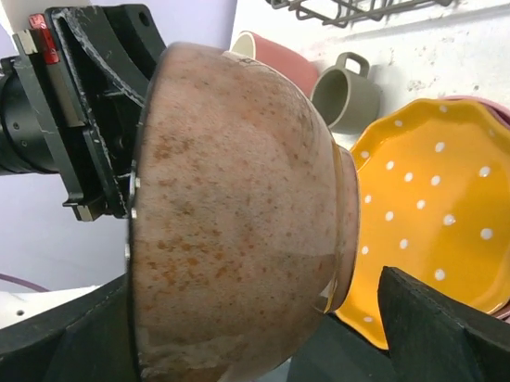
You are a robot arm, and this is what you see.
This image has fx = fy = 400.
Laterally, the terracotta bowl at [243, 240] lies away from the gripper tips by 0.5 centimetres left.
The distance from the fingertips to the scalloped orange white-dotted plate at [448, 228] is 19.1 centimetres.
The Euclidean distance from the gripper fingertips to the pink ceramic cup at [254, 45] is 38.2 centimetres.
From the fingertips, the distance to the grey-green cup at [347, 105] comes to 28.4 centimetres.
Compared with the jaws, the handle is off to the right.
